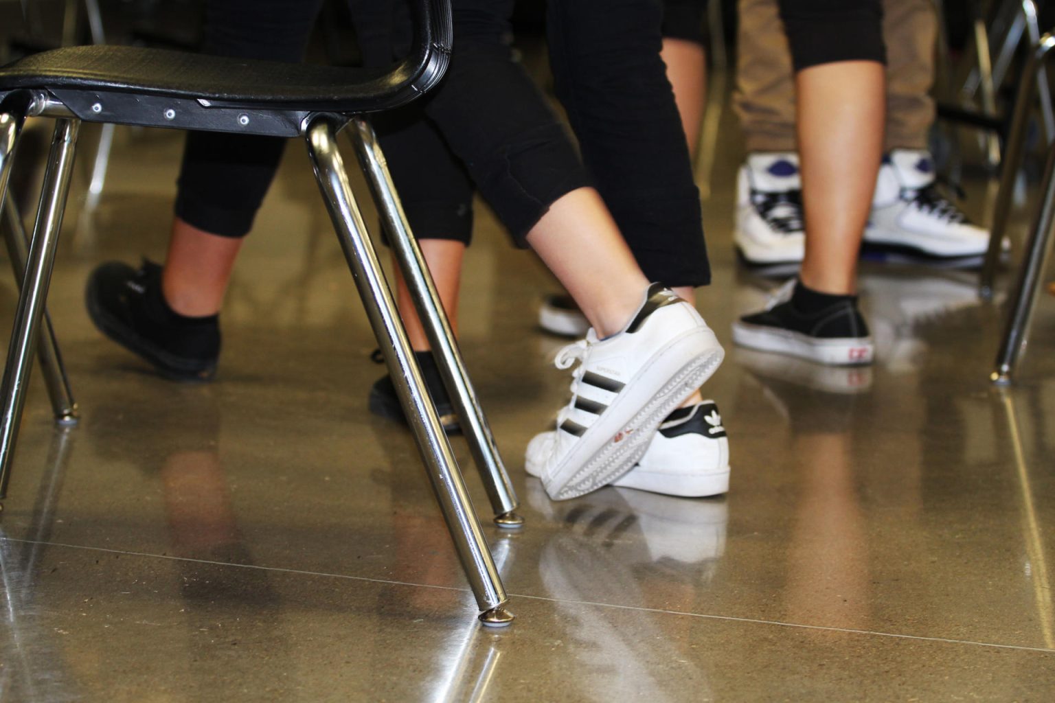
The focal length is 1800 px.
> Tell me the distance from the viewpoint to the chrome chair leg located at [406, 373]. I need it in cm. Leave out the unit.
153.3
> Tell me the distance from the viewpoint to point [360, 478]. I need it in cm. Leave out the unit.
192.9
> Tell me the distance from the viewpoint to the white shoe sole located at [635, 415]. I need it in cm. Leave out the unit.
174.1
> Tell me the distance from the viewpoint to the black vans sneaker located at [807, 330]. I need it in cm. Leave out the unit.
243.5
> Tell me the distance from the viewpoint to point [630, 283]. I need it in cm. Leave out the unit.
172.7
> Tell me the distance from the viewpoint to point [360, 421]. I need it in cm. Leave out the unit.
212.5
